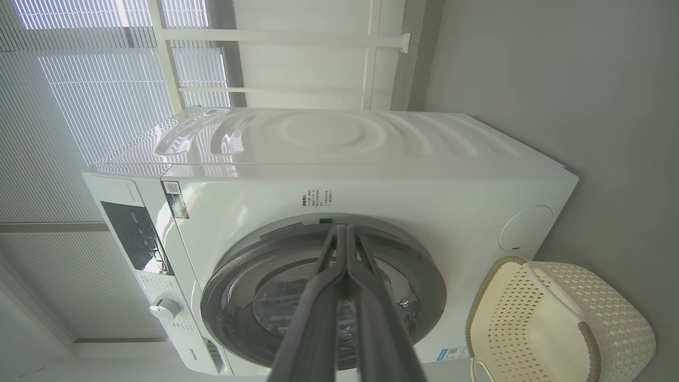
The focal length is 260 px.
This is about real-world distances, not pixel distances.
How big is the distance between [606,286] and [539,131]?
333 mm

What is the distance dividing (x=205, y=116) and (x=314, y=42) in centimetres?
67.6

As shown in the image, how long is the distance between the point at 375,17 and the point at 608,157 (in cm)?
100.6

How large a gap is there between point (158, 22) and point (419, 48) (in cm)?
101.4

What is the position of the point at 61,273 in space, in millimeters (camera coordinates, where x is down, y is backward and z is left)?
(435, -1745, 1918)

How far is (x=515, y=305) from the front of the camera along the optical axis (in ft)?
1.823

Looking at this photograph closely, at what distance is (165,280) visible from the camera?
0.494 m

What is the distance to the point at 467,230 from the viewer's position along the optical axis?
1.562 feet

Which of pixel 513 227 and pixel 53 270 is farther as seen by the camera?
pixel 53 270

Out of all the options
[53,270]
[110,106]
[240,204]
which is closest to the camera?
[240,204]

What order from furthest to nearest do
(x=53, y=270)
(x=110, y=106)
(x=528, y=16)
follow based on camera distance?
1. (x=53, y=270)
2. (x=110, y=106)
3. (x=528, y=16)

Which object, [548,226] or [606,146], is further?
[548,226]

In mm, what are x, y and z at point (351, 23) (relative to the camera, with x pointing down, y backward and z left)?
(-821, -1120, -66)

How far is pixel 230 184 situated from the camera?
38.9 centimetres

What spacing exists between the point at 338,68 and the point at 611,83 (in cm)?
106.2

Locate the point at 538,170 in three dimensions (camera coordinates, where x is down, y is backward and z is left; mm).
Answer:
(-74, -454, -360)

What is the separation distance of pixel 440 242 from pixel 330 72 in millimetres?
1078

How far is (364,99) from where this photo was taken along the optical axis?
1245mm

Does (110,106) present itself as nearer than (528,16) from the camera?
No

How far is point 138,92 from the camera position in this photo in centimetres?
131.0

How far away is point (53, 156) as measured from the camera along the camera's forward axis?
142.8 centimetres

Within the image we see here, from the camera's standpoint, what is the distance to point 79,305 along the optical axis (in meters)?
1.902

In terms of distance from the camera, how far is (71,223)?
1.502 m
